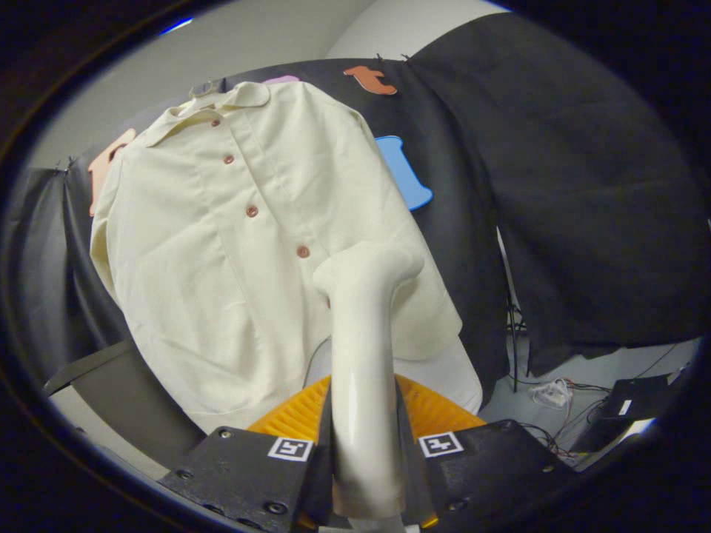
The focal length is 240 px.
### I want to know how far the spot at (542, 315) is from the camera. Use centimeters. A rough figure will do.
The depth is 76 cm.

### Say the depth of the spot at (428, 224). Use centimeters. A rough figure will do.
73 cm or so.

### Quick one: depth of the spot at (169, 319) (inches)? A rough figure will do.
Roughly 8 in.

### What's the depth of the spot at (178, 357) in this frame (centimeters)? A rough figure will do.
About 20 cm from the camera.

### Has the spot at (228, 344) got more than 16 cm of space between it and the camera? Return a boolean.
True

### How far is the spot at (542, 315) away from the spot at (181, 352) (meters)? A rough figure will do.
1.11 m

